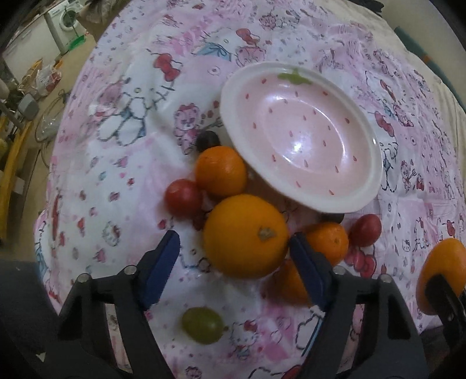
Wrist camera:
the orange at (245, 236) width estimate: 0.055 m
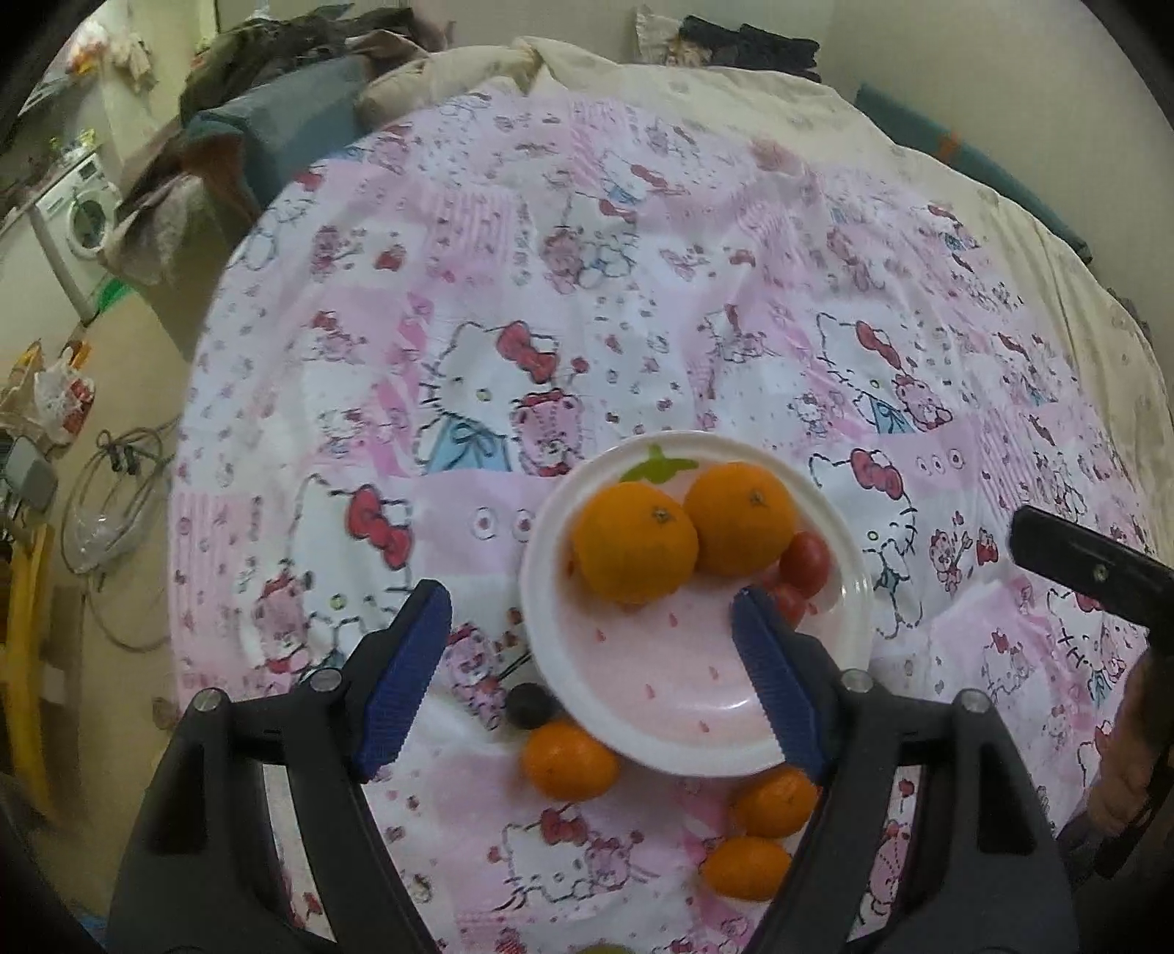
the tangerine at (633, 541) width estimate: 0.058 m
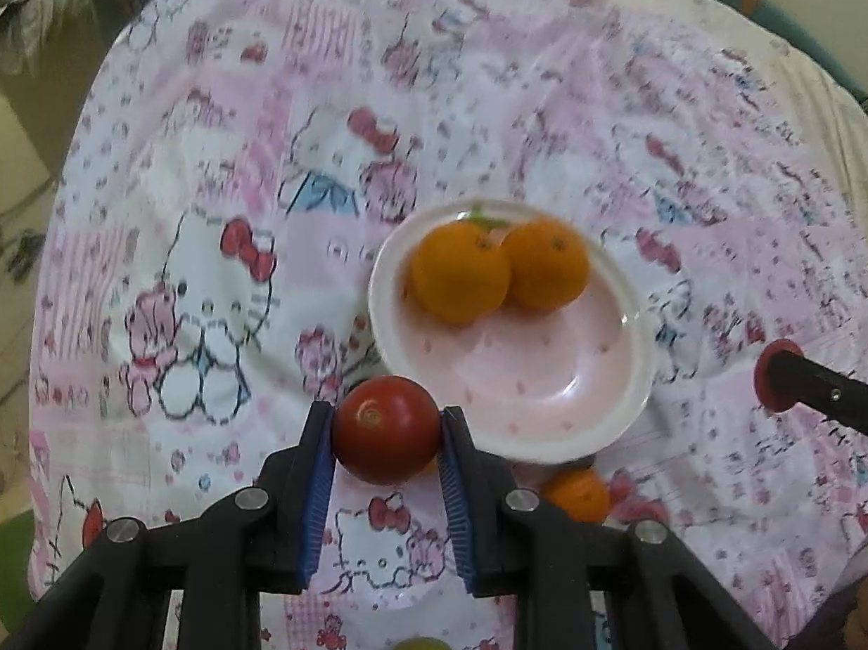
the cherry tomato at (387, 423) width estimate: 0.028 m
